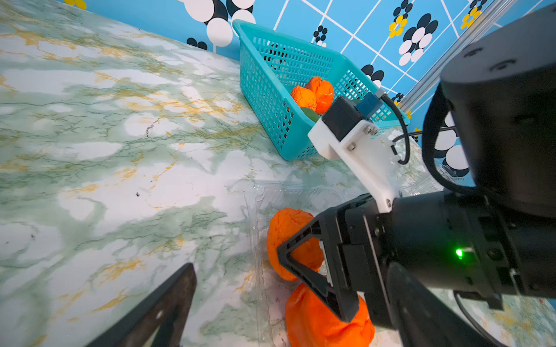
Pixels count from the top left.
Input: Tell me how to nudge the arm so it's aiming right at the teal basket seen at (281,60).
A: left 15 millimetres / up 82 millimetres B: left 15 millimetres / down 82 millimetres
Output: A
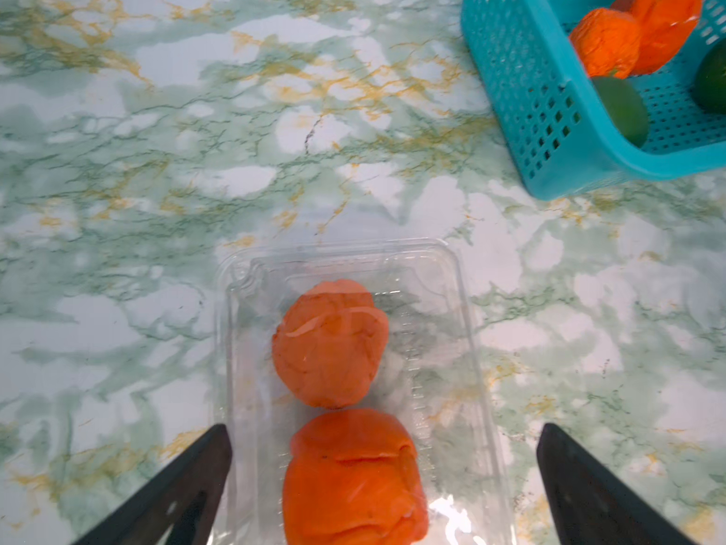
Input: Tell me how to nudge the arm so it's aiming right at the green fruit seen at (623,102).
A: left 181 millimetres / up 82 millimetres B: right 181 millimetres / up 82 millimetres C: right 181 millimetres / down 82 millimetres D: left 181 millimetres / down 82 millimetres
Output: B
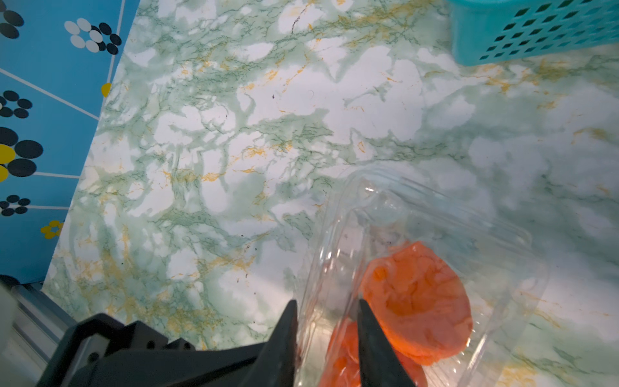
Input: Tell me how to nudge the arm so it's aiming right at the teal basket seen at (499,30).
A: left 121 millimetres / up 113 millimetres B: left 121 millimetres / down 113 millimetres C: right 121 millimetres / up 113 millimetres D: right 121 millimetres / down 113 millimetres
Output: C
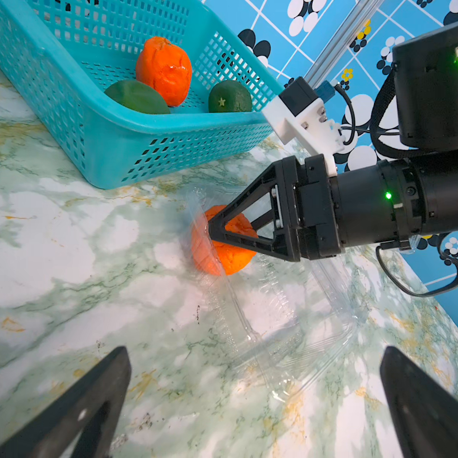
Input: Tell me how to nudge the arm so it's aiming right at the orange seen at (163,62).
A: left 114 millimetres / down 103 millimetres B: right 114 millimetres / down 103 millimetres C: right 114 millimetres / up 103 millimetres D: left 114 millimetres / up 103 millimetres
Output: D
